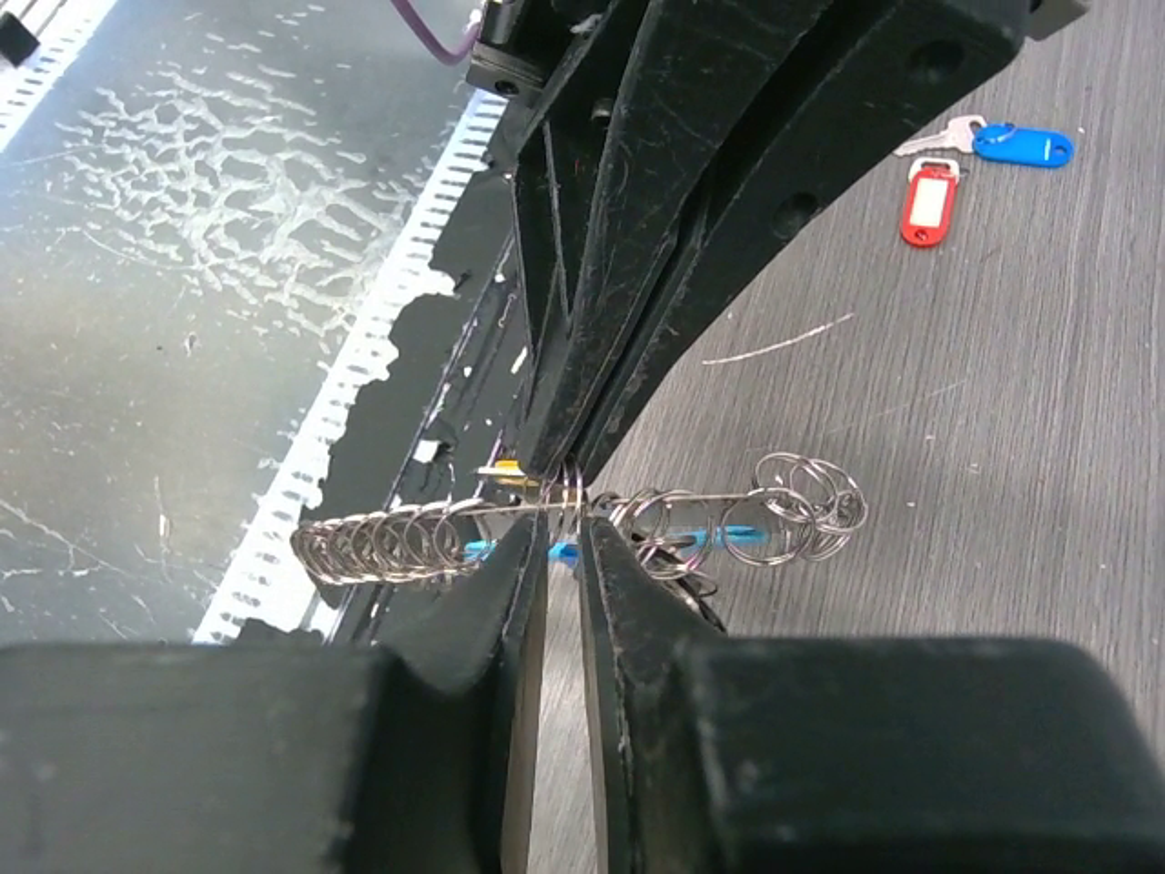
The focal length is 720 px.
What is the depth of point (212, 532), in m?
0.368
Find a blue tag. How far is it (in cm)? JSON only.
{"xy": [1009, 144], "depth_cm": 38.2}
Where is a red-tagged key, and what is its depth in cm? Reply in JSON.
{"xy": [932, 173], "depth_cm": 37.9}
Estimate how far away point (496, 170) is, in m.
0.431
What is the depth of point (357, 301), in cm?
40.9
